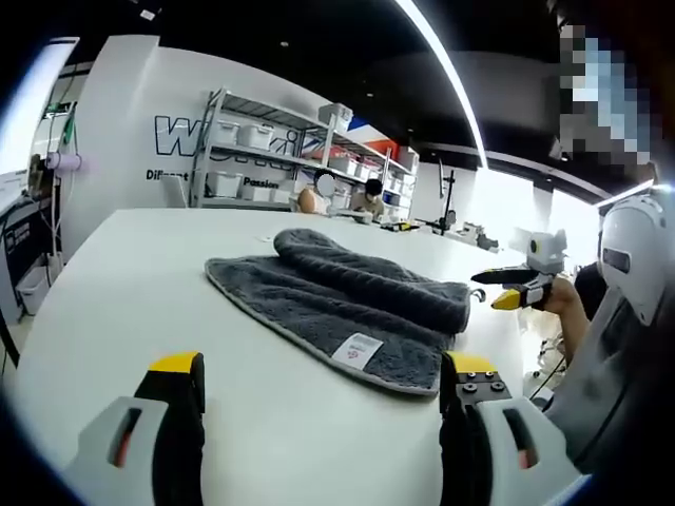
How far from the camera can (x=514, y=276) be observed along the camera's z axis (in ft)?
0.920

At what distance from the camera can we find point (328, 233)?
0.816 meters

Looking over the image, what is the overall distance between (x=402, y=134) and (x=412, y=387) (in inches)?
209.81

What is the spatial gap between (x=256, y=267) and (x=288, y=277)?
0.050 meters

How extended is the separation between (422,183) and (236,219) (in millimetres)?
5865

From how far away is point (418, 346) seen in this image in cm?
19.7

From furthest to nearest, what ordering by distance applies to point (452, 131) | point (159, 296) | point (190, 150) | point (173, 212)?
point (452, 131) → point (190, 150) → point (173, 212) → point (159, 296)

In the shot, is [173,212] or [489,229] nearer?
[173,212]

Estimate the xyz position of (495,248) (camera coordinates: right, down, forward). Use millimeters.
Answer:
(2752, -108, 3017)

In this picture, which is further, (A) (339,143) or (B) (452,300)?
(A) (339,143)

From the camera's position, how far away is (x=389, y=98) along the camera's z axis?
2955 mm

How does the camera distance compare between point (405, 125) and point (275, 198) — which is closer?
point (275, 198)

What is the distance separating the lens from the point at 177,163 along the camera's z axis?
1.885 meters

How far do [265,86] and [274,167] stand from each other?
3.894 feet

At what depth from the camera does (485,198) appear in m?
4.940

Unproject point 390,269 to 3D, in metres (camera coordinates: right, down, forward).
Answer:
(0.089, 0.022, 0.328)

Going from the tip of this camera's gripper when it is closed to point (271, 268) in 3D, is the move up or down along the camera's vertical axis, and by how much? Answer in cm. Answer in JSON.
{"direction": "up", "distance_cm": 3.0}

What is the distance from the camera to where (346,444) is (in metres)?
0.099

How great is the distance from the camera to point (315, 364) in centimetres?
17.2

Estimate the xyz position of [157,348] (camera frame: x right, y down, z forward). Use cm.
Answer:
(-14.6, 7.9, 13.2)

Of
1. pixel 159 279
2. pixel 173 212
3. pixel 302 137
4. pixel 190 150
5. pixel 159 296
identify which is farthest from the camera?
pixel 302 137

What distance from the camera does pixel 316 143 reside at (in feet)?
10.381

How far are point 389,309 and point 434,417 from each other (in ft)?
0.507

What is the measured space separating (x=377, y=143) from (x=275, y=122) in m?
2.600

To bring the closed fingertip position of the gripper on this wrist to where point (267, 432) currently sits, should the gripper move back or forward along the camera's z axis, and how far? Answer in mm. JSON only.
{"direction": "back", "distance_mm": 26}

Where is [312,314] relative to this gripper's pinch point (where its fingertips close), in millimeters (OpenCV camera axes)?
(-18, 13, 107)

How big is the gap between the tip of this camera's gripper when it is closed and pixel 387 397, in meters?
0.078
